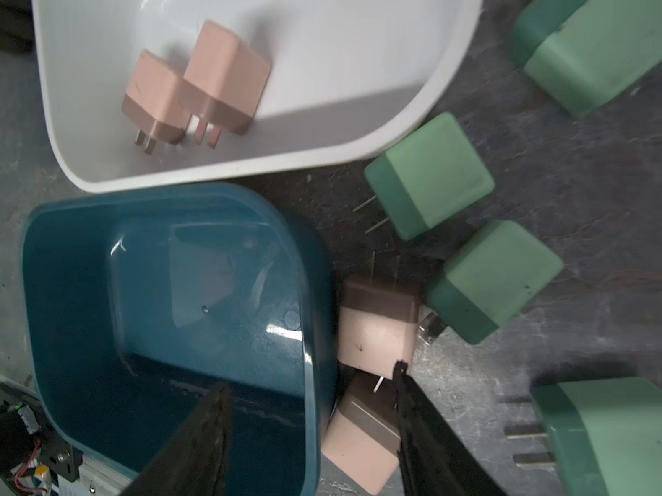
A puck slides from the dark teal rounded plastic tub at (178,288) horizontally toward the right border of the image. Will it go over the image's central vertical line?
yes

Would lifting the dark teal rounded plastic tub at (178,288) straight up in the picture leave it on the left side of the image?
yes

